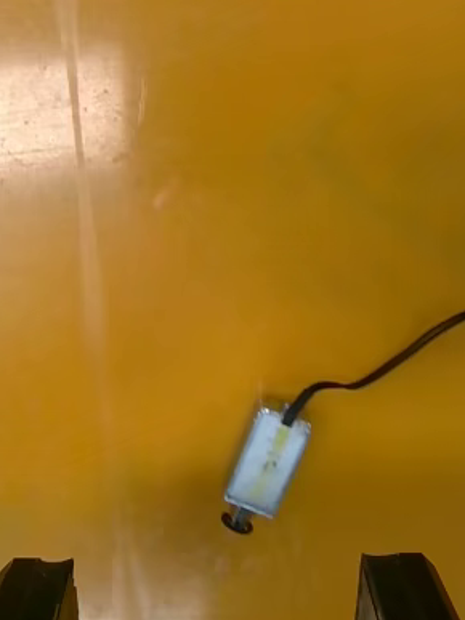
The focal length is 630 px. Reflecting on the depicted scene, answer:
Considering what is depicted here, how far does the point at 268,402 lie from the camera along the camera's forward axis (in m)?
0.134

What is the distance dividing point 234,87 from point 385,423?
7.6cm

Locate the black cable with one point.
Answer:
(356, 385)

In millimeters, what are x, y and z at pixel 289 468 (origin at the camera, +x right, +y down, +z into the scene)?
(11, 31, 125)

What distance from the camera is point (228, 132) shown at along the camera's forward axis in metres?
0.123

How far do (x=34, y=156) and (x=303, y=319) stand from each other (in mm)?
63

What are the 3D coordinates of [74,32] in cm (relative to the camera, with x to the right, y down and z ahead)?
(-3.1, -5.4, 11.9)

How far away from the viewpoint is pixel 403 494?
13.8 cm

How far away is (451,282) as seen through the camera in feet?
0.424

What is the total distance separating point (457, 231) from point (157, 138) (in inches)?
2.48

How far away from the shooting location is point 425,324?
13.1 cm

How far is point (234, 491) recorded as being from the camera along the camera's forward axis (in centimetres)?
12.6

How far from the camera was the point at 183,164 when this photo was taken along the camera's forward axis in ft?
0.407

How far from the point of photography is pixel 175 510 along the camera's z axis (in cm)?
13.9

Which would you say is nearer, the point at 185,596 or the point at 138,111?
the point at 138,111

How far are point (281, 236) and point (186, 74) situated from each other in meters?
0.037

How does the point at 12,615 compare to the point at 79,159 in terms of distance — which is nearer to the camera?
the point at 12,615
